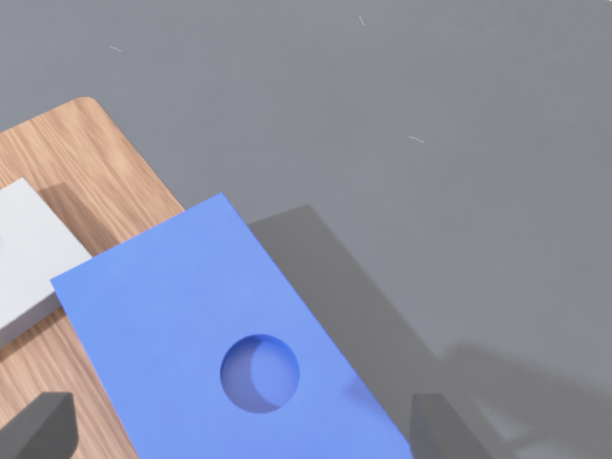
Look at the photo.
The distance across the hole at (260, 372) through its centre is 3.0 cm.
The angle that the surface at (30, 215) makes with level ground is 0 deg.
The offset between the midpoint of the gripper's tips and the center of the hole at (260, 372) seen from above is 2.8 cm.
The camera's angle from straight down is 32 deg.
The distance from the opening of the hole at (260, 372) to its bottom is 0.9 cm.
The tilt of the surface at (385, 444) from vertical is 90 deg.
